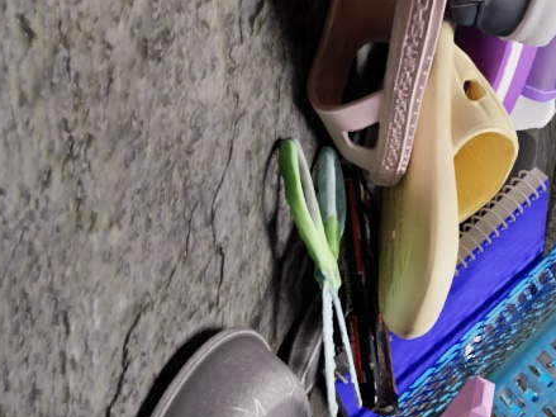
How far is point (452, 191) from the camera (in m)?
0.719
